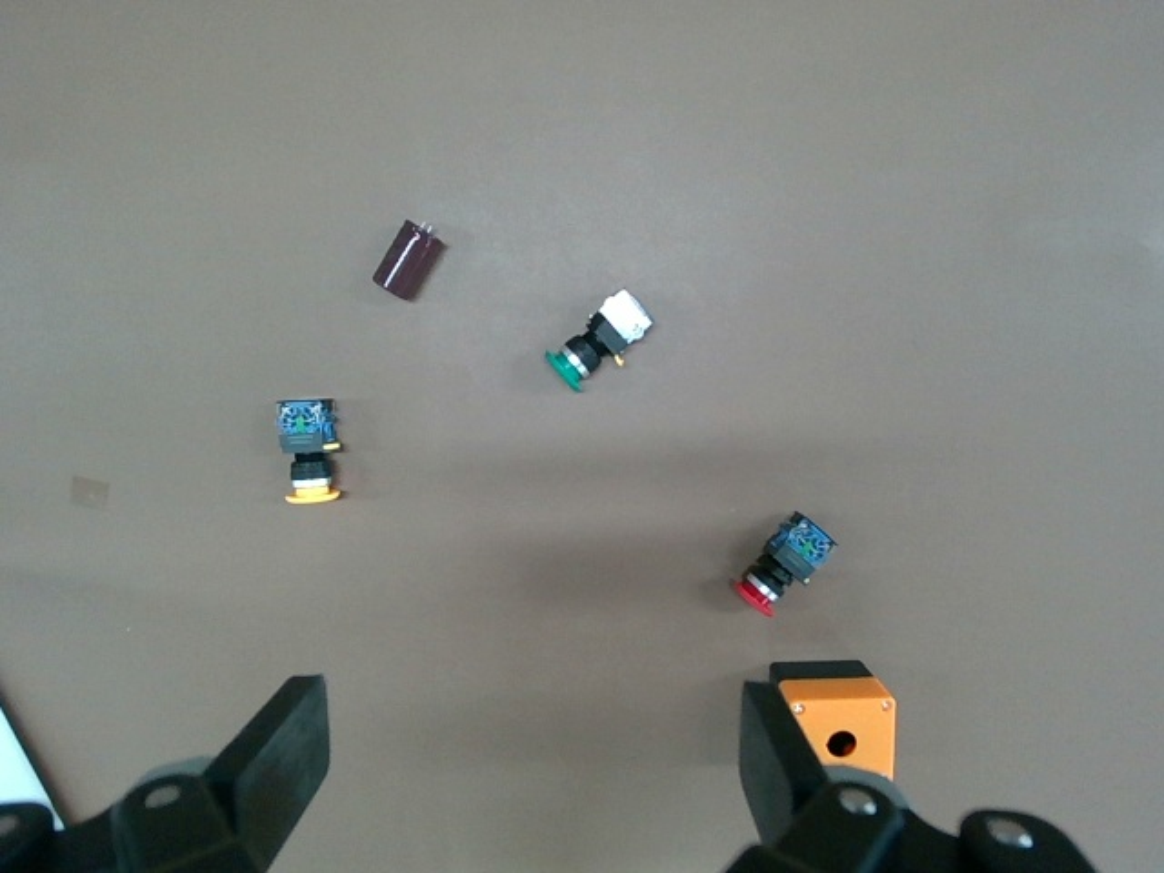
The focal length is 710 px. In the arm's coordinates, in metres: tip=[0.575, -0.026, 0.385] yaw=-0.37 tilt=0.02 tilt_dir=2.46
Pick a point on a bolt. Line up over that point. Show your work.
Bolt: pixel (1008, 832)
Going straight down, the gripper lands at: (578, 461)
Gap right in the picture ≈ 0.070 m
Gap up in the picture ≈ 0.013 m (measured in the arm's xy plane; from this camera angle, the point appears below the landing spot)
Picture right, in the arm's axes = (cos(yaw), sin(yaw)) = (cos(-0.37), sin(-0.37)) = (0.932, -0.362)
Picture up, in the arm's axes = (-sin(yaw), cos(yaw)) = (0.362, 0.932)
Move = gap right · picture right + gap up · picture up = 0.070 · (0.932, -0.362) + 0.013 · (0.362, 0.932) = (0.070, -0.013) m
New position = tip + move = (0.575, -0.026) + (0.070, -0.013) = (0.645, -0.039) m
Distance to move = √(0.070² + (-0.013)²) = 0.071 m
Lined up before the move (within 0.02 m)? 0.071 ≥ 0.02, so no
